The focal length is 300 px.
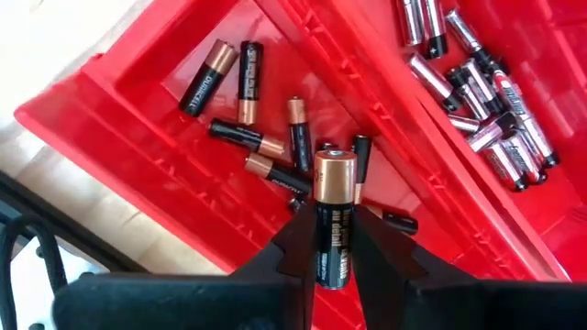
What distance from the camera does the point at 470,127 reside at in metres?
0.209

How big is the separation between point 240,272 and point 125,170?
0.076m

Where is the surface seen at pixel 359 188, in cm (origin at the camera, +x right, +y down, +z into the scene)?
(4.5, 1.4, 21.1)

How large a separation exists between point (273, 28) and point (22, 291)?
0.230m

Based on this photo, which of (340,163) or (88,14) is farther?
(88,14)

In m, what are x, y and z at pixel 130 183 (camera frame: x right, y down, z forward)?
(-0.061, 0.006, 0.109)

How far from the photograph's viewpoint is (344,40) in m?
0.110

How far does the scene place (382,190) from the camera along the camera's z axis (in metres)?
0.228

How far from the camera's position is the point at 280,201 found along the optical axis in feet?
0.693

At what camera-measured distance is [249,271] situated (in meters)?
0.061

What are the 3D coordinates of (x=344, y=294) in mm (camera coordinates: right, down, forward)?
(33, 87, 203)

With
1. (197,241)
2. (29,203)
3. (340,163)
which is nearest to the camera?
(340,163)

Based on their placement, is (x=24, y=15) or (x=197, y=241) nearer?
(x=197, y=241)

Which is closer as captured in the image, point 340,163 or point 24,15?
point 340,163

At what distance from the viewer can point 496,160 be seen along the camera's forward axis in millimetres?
221

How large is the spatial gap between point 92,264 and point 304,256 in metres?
0.187

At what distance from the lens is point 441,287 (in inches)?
1.78

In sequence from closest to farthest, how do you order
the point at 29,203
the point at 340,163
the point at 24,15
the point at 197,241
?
the point at 340,163 < the point at 197,241 < the point at 24,15 < the point at 29,203

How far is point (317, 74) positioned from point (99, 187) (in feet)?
0.546

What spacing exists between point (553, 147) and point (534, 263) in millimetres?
133

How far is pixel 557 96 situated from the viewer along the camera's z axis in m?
0.186

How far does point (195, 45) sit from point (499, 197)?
17.9 cm

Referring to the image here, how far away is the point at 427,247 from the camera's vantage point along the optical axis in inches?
9.81
